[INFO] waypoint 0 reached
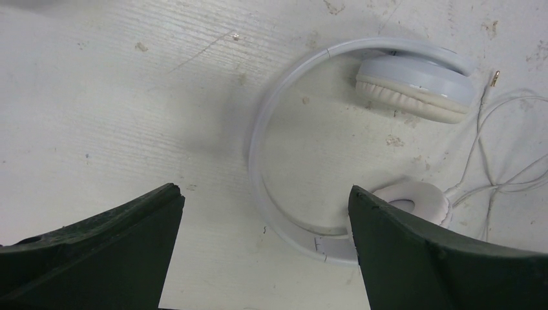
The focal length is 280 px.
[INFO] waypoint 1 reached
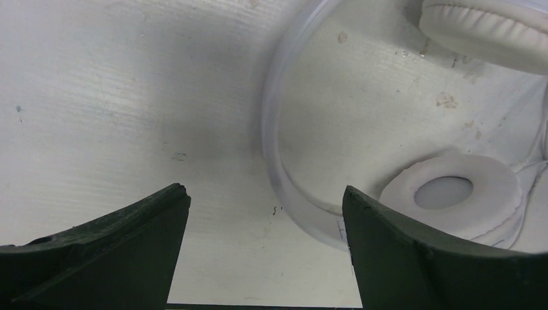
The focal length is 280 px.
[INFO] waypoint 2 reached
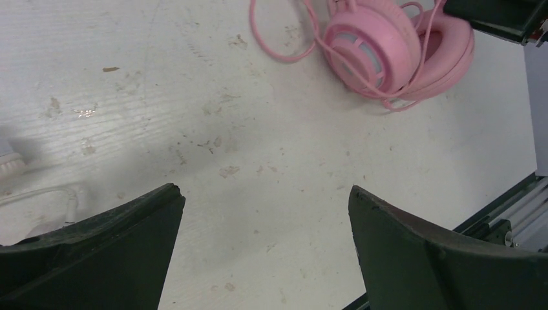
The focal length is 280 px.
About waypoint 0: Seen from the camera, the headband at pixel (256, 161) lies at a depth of 25.4 centimeters.
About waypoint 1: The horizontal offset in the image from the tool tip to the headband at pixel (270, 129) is 0.3 centimeters right.
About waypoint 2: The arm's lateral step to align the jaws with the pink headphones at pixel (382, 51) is 10.5 centimeters right.
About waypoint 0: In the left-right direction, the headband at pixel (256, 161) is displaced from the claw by 1.0 centimeters left.
